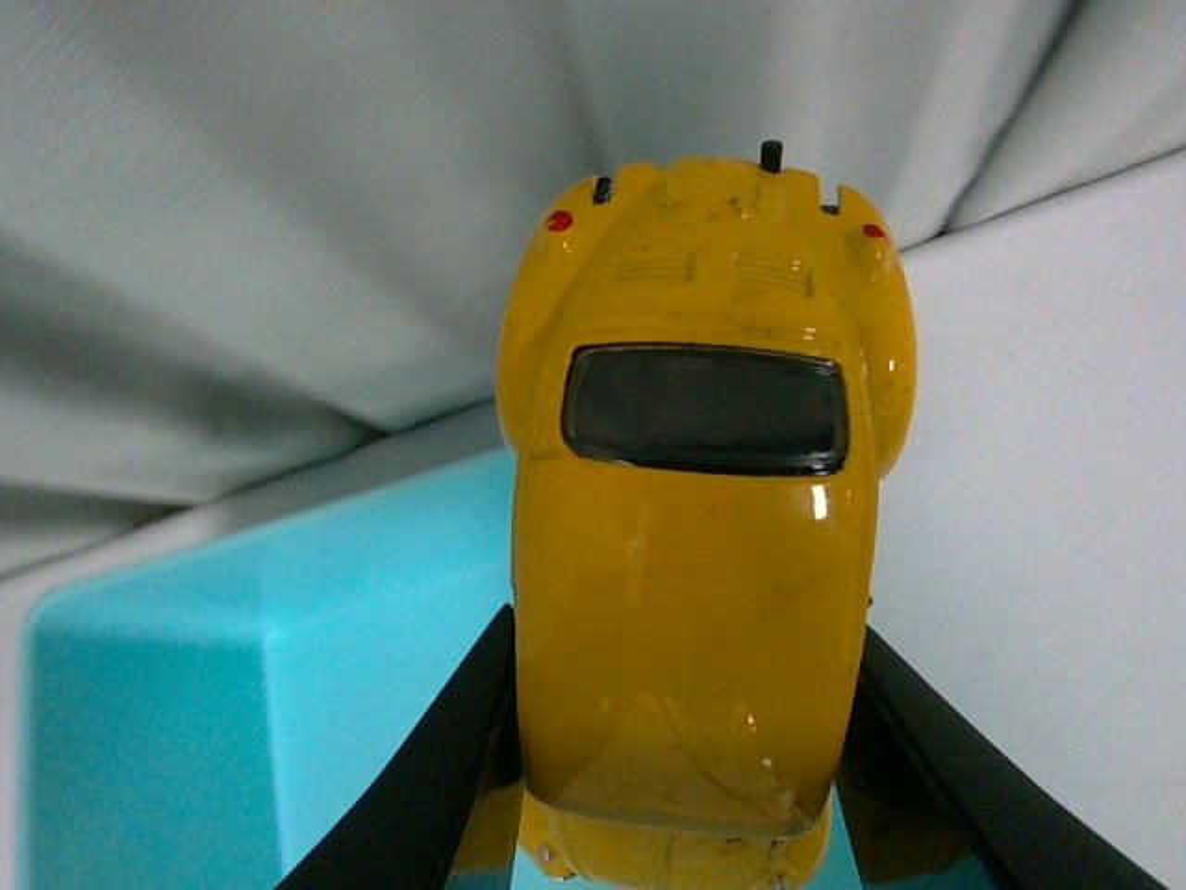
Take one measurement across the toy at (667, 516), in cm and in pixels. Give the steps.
Physical size ≈ 3.6 cm
Edge pixels: (512, 516), (877, 516)
Apparent size = 877 - 512 = 365 px
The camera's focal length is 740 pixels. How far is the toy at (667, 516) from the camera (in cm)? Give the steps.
Depth = focal length * physical size / apparent size = 740 * 3.6 / 365 = 7.3 cm
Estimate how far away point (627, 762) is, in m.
0.07
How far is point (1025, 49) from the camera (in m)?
0.19
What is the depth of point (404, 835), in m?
0.06
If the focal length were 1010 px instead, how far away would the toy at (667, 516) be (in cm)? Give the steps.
Depth = focal length * physical size / apparent size = 1010 * 3.6 / 365 = 10.0 cm
